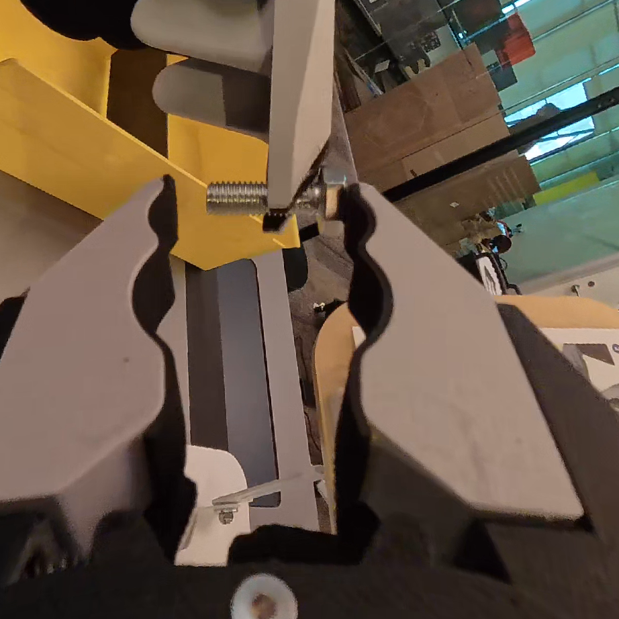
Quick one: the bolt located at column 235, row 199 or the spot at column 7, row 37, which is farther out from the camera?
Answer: In this photo, of the spot at column 7, row 37 and the bolt located at column 235, row 199, the more distant one is the spot at column 7, row 37.
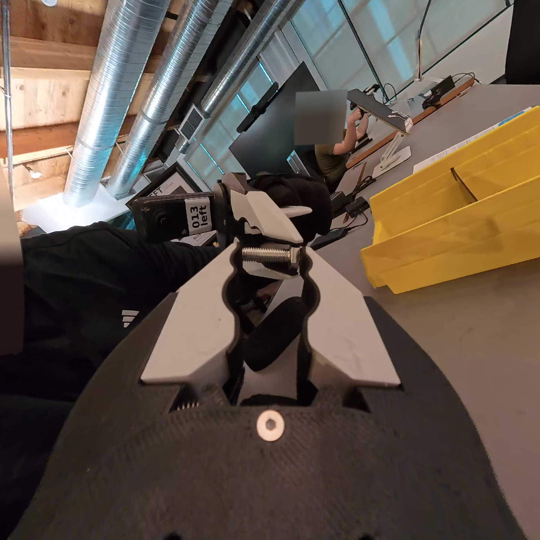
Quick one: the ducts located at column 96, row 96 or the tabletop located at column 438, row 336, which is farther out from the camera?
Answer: In this photo, of the tabletop located at column 438, row 336 and the ducts located at column 96, row 96, the more distant one is the ducts.
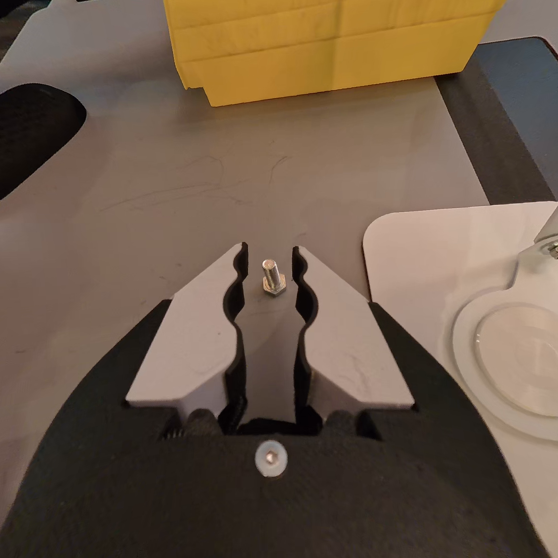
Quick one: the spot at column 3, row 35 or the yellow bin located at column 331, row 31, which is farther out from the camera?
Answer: In this photo, of the yellow bin located at column 331, row 31 and the spot at column 3, row 35, the more distant one is the spot at column 3, row 35.
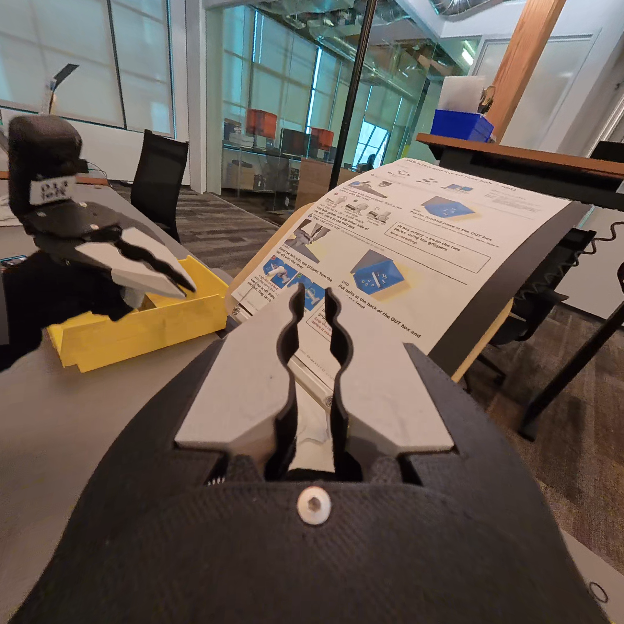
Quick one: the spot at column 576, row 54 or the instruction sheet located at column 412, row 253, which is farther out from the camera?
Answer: In this photo, of the instruction sheet located at column 412, row 253 and the spot at column 576, row 54, the more distant one is the spot at column 576, row 54.
